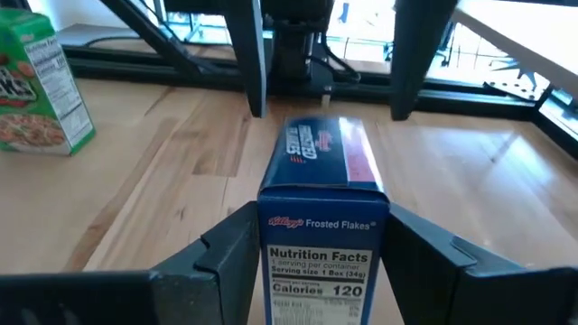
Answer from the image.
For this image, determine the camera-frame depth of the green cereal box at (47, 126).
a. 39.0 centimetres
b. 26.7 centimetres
b.
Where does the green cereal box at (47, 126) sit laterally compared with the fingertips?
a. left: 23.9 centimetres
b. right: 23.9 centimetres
a.
